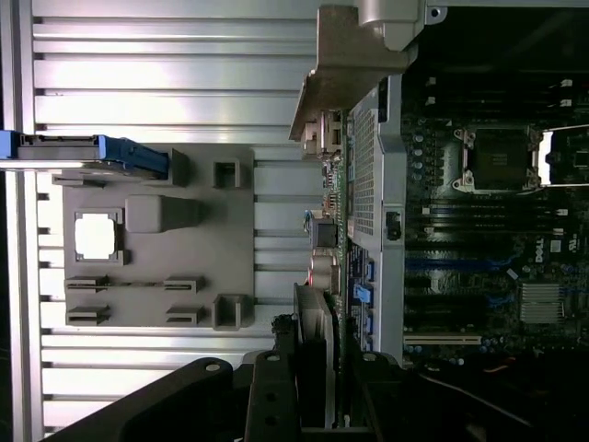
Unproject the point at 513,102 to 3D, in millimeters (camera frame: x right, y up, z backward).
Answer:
(238, 133, -389)

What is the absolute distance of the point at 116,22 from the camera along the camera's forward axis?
16.09 inches

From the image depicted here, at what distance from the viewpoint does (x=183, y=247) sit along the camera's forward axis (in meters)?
0.415

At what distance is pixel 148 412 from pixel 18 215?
17.69 inches

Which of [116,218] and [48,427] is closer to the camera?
[116,218]

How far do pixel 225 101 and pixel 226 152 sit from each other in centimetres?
5.8

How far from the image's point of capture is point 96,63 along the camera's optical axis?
412 millimetres

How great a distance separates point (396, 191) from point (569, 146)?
28.2cm

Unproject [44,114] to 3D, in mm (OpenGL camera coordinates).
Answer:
(-289, 129, -416)

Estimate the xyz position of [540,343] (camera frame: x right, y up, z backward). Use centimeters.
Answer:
(28.0, -13.3, -40.6)

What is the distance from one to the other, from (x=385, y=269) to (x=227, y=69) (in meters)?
0.295

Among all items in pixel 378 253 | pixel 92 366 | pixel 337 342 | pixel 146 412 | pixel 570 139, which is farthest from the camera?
pixel 92 366

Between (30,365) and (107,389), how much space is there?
0.096 m

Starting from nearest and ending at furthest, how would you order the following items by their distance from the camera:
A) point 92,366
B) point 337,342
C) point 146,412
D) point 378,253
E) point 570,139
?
point 146,412
point 337,342
point 378,253
point 570,139
point 92,366

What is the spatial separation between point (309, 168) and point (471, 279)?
21.9 cm

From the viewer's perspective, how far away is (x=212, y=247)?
1.361ft

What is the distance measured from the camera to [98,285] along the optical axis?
0.392 m

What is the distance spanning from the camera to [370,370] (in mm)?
104

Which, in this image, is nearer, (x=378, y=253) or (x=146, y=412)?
(x=146, y=412)

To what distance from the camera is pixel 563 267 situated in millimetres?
400

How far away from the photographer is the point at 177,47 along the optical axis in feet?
1.340

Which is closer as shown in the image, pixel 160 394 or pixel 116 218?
pixel 160 394

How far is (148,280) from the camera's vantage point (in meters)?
0.416
